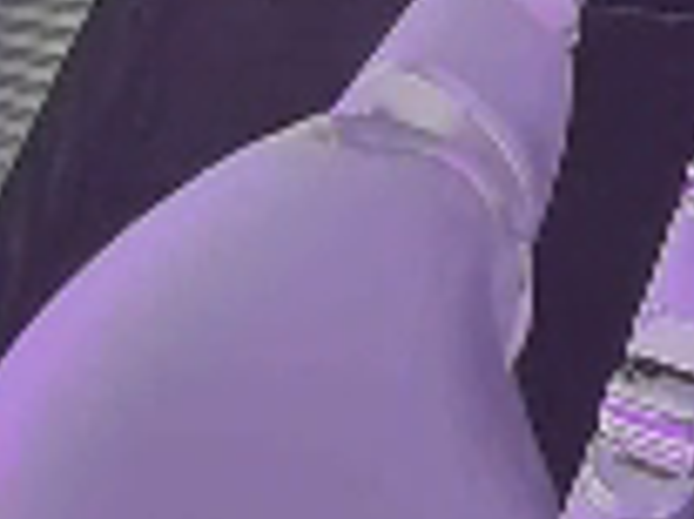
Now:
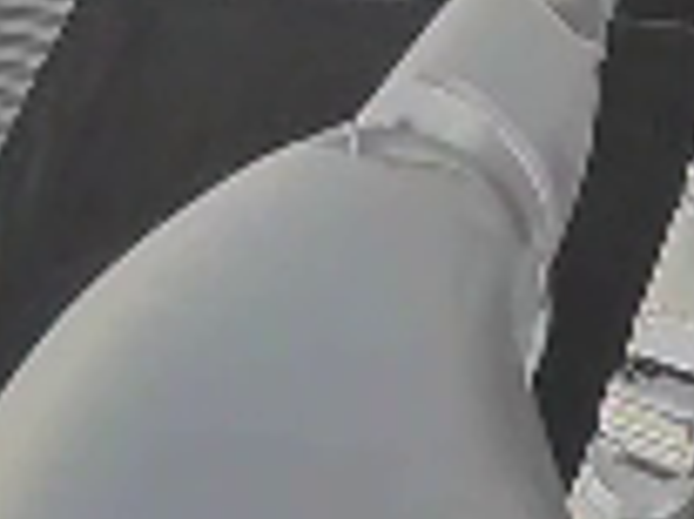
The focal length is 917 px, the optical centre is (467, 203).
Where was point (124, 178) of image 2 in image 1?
[148, 167]
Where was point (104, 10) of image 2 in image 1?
out of view
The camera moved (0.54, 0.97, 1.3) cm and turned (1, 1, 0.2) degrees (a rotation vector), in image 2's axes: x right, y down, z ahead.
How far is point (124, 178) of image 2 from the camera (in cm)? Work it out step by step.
Match in image 1: (148, 167)
Lens distortion: too large to triangulate
Estimated depth ≈ 102.4 cm
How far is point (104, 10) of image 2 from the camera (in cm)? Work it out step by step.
Match in image 1: out of view, so can't triangulate
Estimated depth ≈ 113.9 cm
